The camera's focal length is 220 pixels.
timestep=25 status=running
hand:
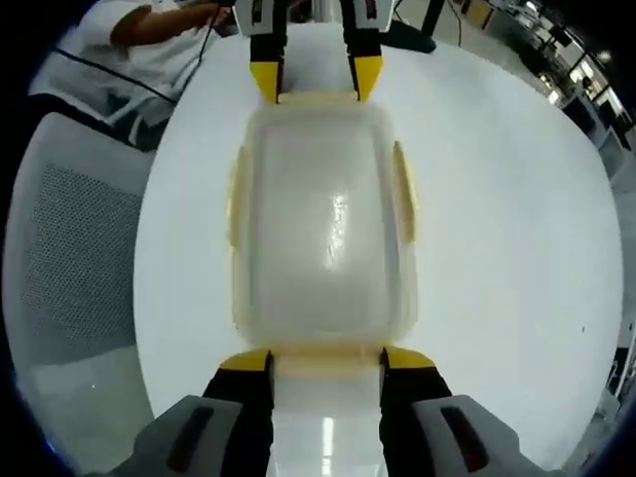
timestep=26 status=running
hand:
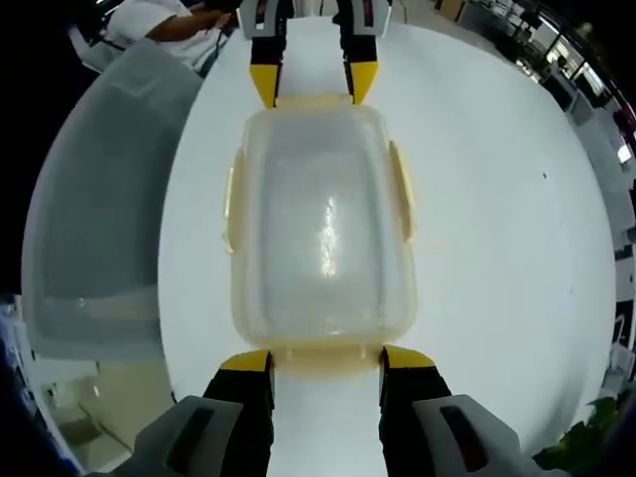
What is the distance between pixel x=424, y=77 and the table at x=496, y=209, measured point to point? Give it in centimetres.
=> It's about 25cm.
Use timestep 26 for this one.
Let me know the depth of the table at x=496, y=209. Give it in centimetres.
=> The camera is 20cm from the table at x=496, y=209.
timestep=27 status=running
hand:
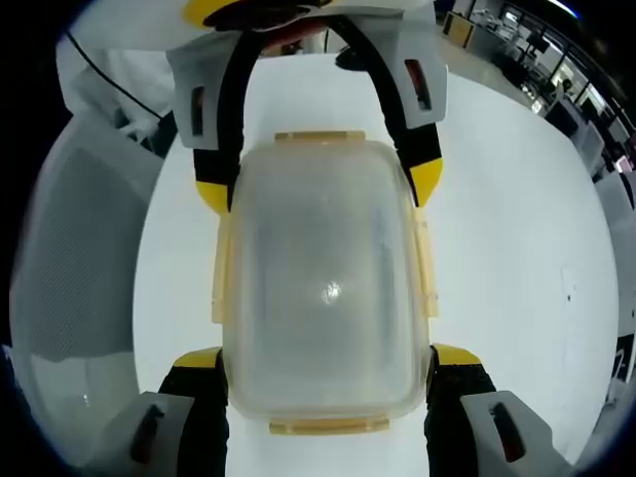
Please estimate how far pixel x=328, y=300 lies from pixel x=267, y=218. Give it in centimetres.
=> About 7cm.
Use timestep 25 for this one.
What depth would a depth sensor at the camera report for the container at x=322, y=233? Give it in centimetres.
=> About 15cm from the camera.
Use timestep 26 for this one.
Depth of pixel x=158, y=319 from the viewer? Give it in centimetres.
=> Close to 19cm.
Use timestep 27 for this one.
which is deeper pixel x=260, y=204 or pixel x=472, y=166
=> Pixel x=472, y=166.
